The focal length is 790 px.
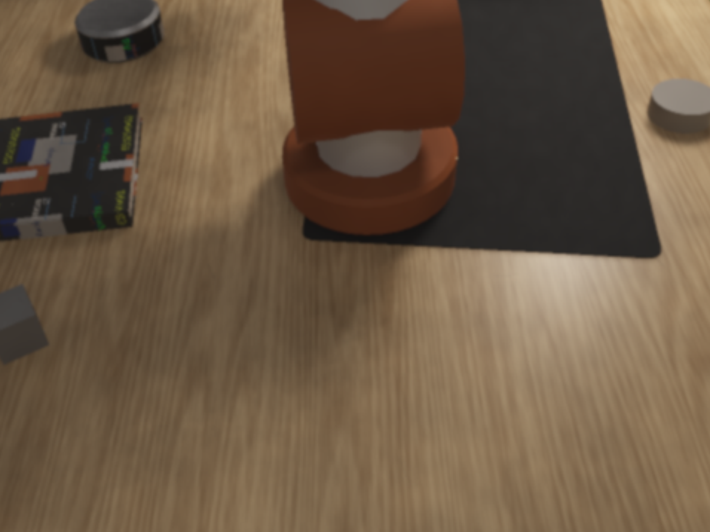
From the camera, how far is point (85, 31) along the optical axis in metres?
0.732

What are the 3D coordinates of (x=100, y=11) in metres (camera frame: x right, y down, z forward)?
(-0.251, -0.252, 0.754)

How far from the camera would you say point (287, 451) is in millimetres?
462

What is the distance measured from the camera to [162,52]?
2.501ft

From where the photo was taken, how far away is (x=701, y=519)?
43.7 centimetres

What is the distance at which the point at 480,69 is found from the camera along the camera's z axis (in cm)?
72.3

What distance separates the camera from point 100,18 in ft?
2.440

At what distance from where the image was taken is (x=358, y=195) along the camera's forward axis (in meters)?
0.559

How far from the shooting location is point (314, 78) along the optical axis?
1.627 feet

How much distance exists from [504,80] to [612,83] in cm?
8.9

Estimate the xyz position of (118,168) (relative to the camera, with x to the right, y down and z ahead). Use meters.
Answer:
(-0.190, -0.078, 0.616)

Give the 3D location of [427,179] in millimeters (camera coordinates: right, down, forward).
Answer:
(50, -62, 569)

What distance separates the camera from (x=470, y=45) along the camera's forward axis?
750mm
